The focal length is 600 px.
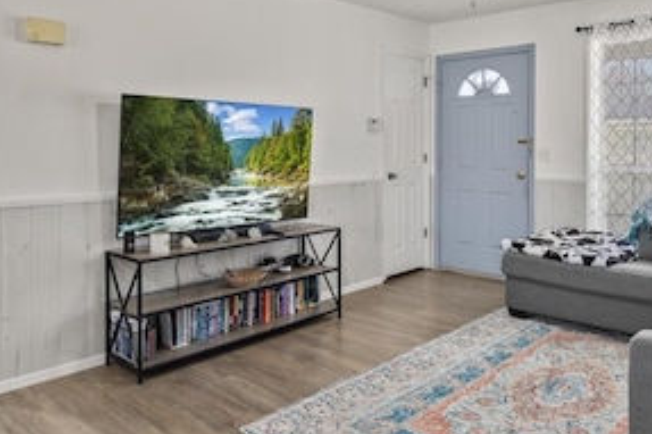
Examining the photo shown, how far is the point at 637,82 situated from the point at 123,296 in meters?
3.95

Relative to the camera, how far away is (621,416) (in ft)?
8.98

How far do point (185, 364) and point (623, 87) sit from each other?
148 inches

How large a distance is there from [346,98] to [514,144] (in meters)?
1.58

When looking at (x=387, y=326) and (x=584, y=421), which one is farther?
(x=387, y=326)

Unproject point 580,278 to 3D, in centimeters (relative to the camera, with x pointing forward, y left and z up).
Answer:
(386, -165, -38)

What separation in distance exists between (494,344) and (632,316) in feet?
2.85

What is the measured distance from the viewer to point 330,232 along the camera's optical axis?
473 centimetres

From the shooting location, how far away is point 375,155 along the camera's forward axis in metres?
5.26

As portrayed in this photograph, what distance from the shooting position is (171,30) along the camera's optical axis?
3679mm

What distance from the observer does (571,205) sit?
15.9ft

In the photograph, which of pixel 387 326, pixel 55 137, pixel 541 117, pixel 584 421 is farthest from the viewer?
pixel 541 117

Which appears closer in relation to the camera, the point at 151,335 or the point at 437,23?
the point at 151,335

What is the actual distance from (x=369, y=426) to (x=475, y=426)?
1.54 ft

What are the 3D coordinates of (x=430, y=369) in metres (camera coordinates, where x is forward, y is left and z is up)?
(3.36, -0.58, -0.82)

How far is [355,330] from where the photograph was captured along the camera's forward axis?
4.08 meters

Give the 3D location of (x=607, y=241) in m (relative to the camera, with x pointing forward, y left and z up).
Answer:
(4.25, -2.03, -0.17)

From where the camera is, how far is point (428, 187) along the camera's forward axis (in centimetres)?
585

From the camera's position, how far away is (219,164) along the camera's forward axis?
3709 millimetres

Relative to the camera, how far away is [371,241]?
526 centimetres

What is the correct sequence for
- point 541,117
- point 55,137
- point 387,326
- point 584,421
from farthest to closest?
point 541,117 → point 387,326 → point 55,137 → point 584,421

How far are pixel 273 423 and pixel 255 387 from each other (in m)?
0.43

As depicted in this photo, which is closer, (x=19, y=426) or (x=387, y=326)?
(x=19, y=426)
